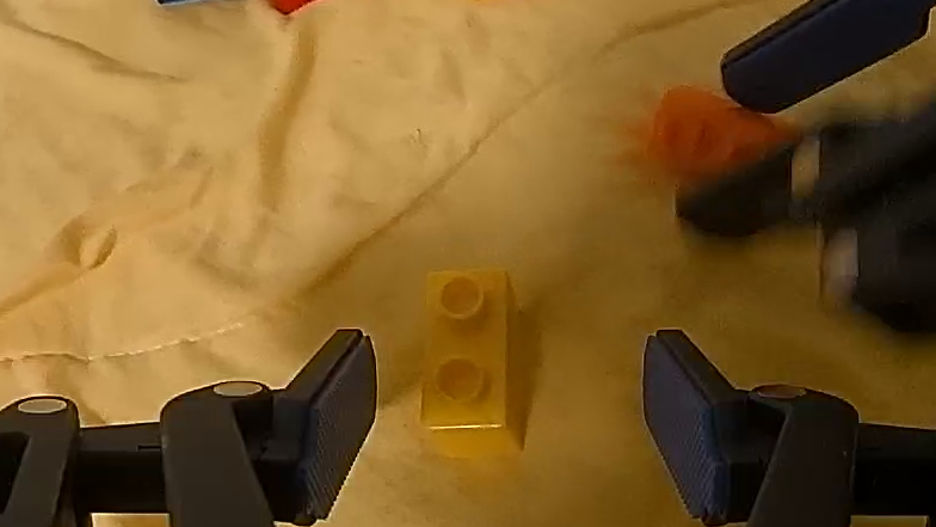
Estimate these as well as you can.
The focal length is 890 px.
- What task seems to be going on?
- Robot grippers seem to be picking up toy bricks.
- how long the yellow two-stud brick at pixel 468,365 in real life
- ~0.037 m
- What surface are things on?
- They are on a wrinkled, yellowish cloth.
- In the real world, how wide is the yellow two-stud brick at pixel 468,365?
- ~0.017 m
- Between the yellow two-stud brick at pixel 468,365 and the orange brick at pixel 695,132, what's the distance?
- ~0.087 m
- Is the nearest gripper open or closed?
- It's open.
